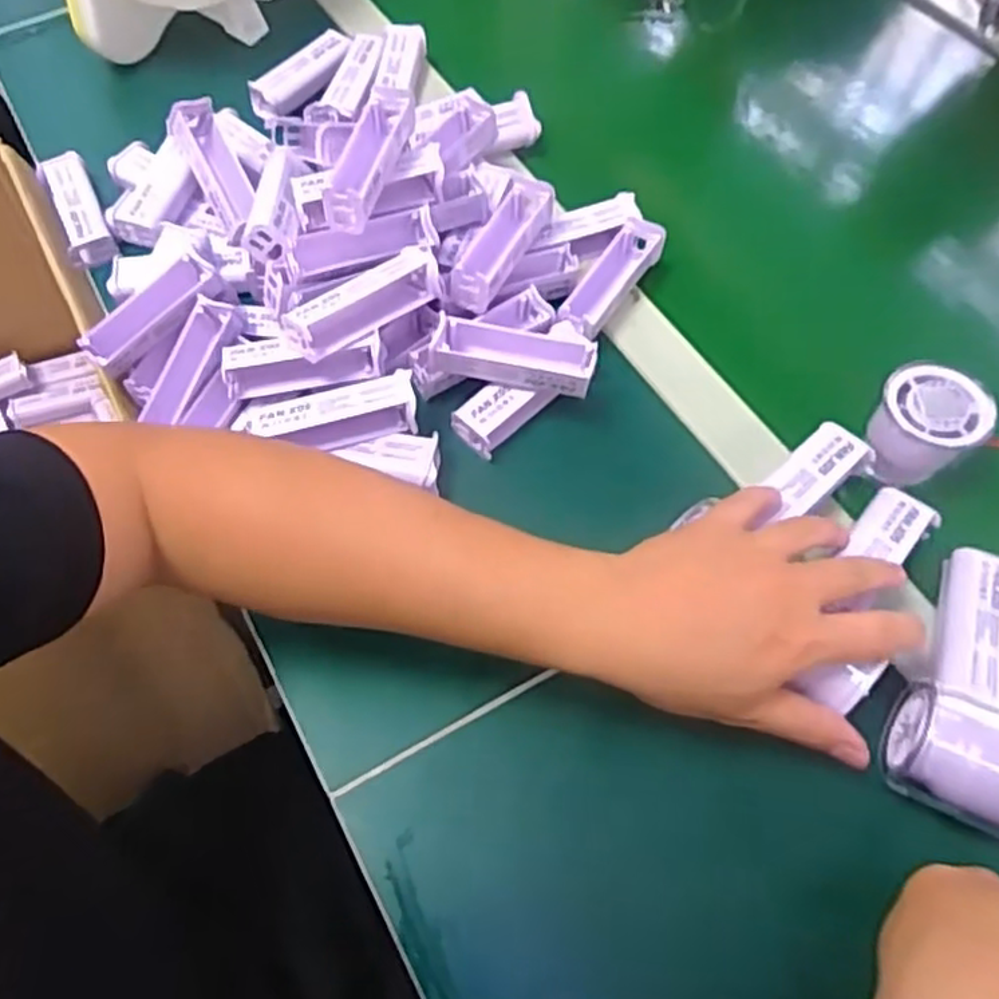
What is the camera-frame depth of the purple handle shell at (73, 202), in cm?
65.9
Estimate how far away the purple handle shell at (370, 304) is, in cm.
51.3
